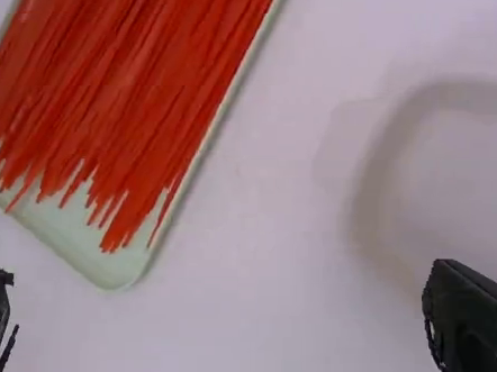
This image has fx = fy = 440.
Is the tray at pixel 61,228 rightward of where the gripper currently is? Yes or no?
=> No.
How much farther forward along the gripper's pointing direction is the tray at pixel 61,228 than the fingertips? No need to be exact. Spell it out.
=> Nine inches.
